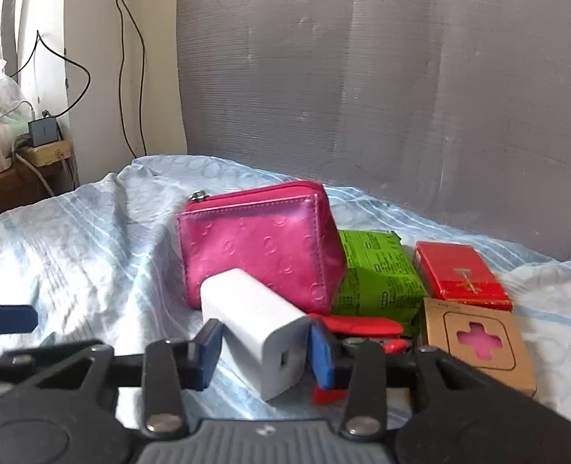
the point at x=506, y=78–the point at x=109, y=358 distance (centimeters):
37.6
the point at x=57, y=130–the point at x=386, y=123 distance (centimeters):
54.6
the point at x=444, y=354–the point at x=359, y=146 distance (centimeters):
33.3
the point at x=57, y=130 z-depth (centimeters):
48.6
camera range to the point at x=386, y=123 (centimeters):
35.4
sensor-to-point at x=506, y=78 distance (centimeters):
25.7
